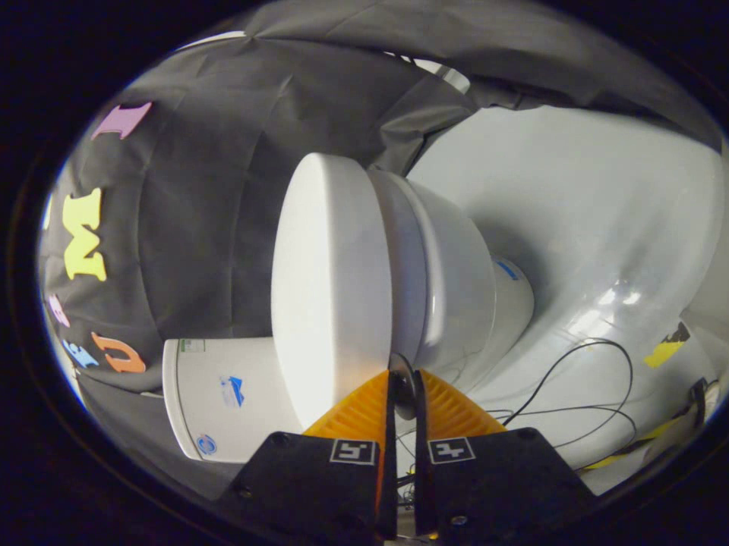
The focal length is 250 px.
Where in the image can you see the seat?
(406, 273)

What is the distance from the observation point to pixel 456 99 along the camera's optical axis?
59.7 cm

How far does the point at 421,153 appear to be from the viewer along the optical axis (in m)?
0.801

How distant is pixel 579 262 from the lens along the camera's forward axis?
347 millimetres

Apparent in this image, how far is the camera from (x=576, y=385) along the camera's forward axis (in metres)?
0.301

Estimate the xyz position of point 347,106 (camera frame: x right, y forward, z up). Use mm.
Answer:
(-98, 685, 691)

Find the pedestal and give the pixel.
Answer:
(512, 292)

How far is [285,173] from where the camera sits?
831 millimetres

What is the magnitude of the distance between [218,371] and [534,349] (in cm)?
70.3

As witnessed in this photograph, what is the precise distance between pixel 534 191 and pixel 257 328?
1.296 metres

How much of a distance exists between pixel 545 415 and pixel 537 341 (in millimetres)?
209

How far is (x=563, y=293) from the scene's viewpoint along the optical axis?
373 millimetres

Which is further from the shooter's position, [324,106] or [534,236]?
[324,106]

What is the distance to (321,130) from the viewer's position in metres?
0.758

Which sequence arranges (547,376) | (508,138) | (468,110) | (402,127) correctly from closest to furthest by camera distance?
(547,376)
(508,138)
(468,110)
(402,127)

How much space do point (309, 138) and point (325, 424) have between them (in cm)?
96.5

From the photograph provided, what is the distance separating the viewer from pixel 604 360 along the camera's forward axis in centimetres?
26.2

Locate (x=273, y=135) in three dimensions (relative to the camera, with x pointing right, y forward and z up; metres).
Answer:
(-0.361, 0.714, 0.572)

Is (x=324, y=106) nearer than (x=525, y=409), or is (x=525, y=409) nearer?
(x=525, y=409)

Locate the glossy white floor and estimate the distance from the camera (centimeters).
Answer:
[596, 227], 31.0 centimeters
